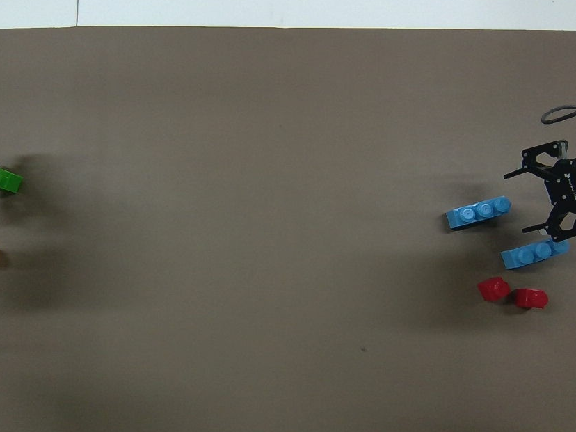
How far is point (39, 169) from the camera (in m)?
0.873
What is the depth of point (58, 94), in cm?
88.5
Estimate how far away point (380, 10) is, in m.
0.910
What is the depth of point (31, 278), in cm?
84.3
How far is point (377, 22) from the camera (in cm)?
90.4
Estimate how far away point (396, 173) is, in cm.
87.2
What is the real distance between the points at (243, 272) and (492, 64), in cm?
60.3
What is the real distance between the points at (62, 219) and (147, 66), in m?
0.322
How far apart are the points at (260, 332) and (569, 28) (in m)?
0.808
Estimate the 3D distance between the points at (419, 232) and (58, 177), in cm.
66.1
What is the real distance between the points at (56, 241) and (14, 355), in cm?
20.9
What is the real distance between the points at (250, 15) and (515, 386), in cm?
82.3
